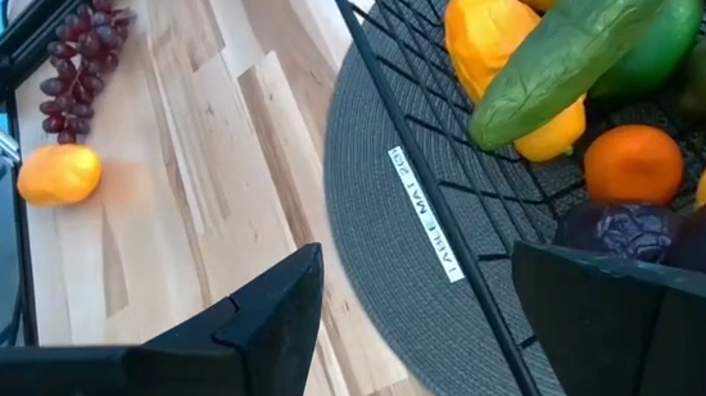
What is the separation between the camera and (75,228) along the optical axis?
1.452 feet

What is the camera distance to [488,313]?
0.122m

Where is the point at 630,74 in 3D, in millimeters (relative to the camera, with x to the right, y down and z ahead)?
(136, -60, 192)

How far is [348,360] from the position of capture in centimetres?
27.7

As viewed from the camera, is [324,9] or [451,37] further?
[324,9]

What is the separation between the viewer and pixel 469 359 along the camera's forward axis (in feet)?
0.792

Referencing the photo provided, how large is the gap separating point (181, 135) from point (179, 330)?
1.185ft

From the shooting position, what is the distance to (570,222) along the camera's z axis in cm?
18.0

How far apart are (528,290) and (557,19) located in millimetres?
131

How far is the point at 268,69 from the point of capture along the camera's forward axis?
1.170ft

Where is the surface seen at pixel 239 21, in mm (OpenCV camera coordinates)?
(-103, -162, 385)

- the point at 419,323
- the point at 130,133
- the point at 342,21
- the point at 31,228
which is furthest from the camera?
the point at 31,228

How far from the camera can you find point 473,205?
25.4 centimetres

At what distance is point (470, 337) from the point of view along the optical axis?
243mm

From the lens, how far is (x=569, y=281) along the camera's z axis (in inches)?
3.05

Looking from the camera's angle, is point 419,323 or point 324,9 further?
point 324,9

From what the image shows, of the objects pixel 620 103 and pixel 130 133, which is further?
pixel 130 133

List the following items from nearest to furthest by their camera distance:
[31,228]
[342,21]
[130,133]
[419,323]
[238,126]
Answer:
[419,323] → [342,21] → [238,126] → [130,133] → [31,228]

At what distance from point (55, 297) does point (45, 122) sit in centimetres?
18.0

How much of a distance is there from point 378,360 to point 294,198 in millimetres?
131

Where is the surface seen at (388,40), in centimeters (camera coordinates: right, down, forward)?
(2.6, -11.7, 30.4)

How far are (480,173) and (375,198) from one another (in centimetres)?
7.3
